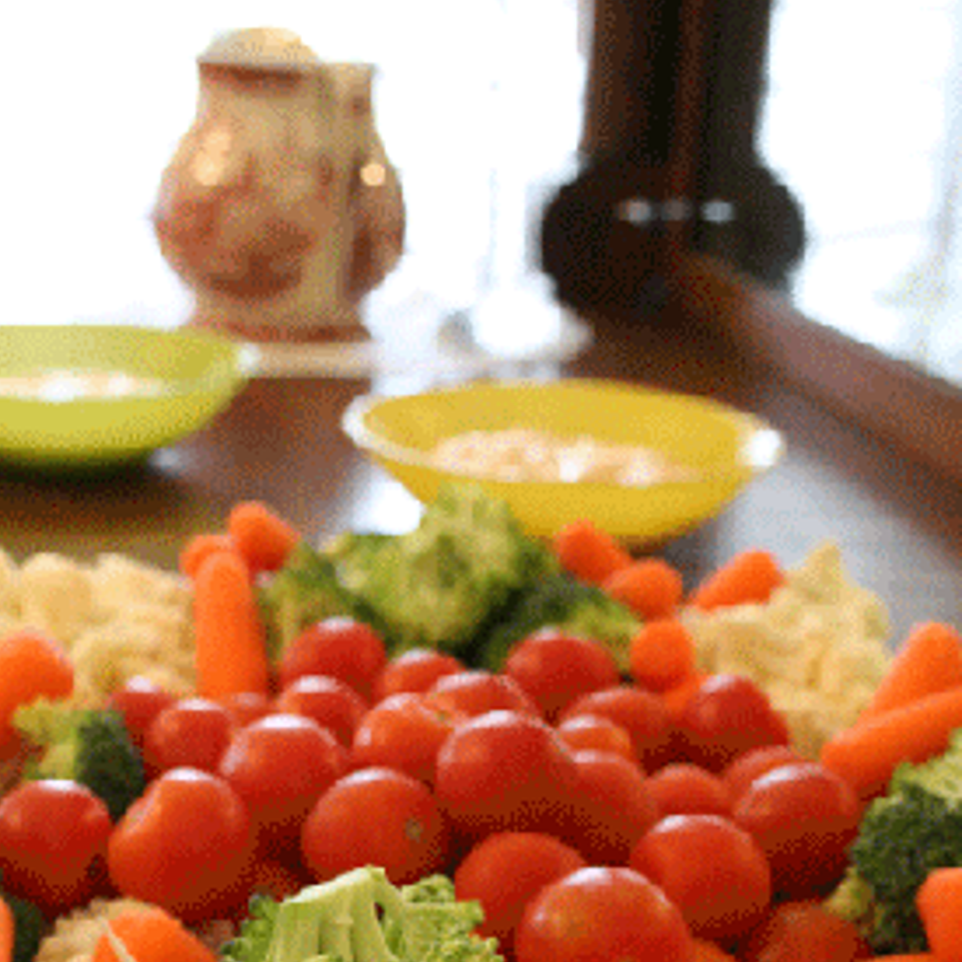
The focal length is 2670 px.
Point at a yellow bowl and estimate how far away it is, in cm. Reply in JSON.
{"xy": [571, 418], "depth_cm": 92.4}
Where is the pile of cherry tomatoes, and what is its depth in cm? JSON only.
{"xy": [501, 813], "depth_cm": 57.6}
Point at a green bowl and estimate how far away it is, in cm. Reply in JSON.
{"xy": [71, 418], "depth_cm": 90.7}
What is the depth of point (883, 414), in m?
1.056
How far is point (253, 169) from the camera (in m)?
1.013
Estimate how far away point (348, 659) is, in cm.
68.0
